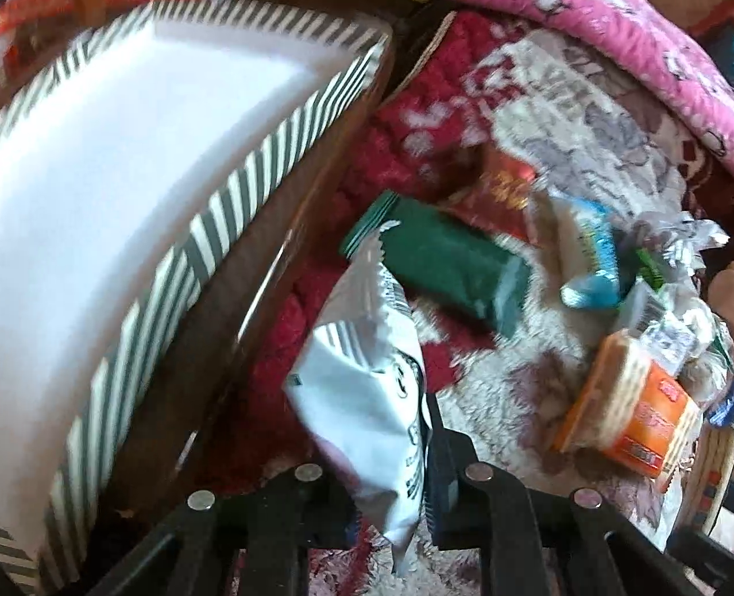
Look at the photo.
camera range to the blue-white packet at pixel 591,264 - 17 centimeters
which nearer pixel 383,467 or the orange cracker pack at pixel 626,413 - pixel 383,467
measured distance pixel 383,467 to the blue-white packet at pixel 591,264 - 18 centimeters
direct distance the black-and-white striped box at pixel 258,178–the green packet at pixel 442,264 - 10 centimeters
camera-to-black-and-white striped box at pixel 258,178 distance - 13 centimeters
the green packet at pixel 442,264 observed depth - 17 centimeters
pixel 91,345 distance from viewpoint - 12 centimeters
